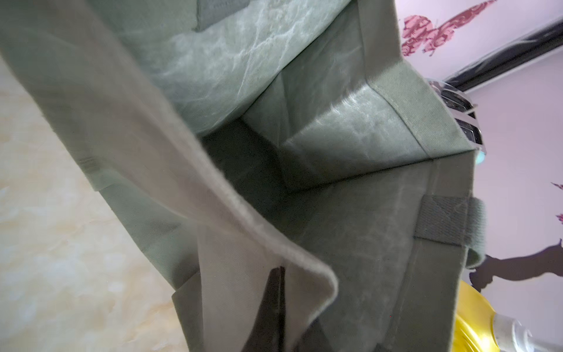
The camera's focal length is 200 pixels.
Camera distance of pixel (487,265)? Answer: It's 602 millimetres away.
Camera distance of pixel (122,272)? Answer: It's 262 millimetres away.
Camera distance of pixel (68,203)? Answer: It's 252 millimetres away.
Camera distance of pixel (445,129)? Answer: It's 150 millimetres away.
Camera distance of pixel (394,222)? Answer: It's 154 millimetres away.
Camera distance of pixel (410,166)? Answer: It's 177 millimetres away.
